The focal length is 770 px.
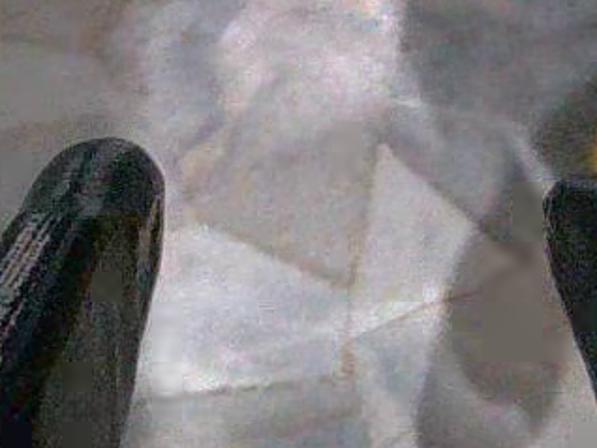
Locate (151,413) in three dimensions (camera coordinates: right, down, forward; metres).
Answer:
(-0.128, 0.163, 0.675)

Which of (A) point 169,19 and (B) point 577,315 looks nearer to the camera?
(B) point 577,315

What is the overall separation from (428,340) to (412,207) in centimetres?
12.2

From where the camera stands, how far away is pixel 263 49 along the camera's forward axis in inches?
29.65

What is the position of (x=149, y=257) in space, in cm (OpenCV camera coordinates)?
(-1.9, 0.4, 9.8)

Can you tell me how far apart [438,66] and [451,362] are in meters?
0.286

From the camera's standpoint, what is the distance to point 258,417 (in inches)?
26.47

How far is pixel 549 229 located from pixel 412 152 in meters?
0.628

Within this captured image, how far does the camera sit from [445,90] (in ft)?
2.425

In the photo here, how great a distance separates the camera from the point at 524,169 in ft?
2.358

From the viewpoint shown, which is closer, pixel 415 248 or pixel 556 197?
pixel 556 197

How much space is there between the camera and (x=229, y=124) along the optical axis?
2.413 ft

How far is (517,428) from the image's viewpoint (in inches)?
26.24

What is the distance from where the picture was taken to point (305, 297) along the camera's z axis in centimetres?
69.5

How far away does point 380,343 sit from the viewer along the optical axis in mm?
684

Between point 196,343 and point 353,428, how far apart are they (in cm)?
15.6

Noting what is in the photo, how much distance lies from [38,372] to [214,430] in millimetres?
633

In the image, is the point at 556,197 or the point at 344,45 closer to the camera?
the point at 556,197

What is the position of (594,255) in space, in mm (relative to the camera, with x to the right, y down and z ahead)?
(35, 4, 91)

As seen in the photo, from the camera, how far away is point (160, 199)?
0.099 metres

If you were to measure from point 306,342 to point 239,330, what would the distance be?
6.1 cm
